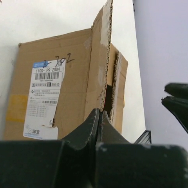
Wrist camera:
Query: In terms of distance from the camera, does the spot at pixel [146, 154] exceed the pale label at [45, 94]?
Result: no
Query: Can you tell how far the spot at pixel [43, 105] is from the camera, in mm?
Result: 258 mm
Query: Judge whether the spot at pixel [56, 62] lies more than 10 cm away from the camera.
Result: yes
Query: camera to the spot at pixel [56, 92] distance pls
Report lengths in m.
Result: 0.248 m
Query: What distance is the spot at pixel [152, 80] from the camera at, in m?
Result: 0.830 m
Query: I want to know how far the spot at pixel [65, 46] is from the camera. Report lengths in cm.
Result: 25.1 cm
